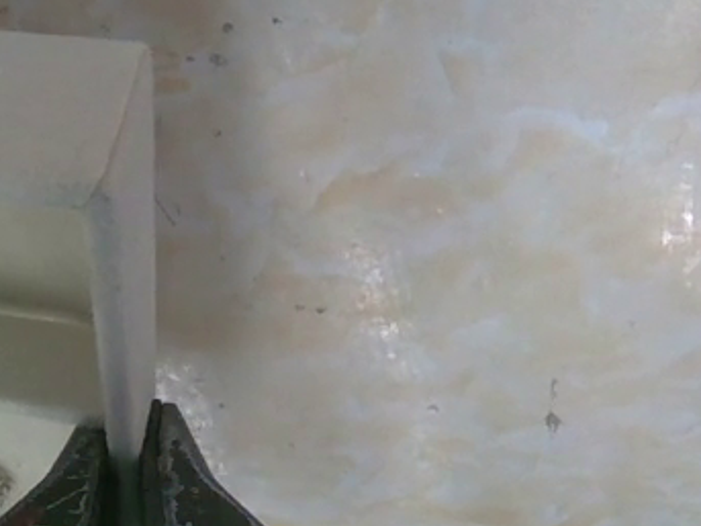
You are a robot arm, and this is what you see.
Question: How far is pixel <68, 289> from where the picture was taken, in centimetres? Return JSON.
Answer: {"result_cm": 12.6}

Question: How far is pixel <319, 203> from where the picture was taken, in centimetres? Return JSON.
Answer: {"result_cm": 21.2}

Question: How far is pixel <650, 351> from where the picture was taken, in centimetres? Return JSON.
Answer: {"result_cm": 24.2}

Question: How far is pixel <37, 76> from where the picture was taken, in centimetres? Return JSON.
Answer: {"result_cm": 9.6}

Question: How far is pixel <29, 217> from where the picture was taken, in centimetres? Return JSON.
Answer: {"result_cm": 11.8}

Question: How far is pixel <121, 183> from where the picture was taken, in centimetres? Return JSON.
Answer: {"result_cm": 9.2}

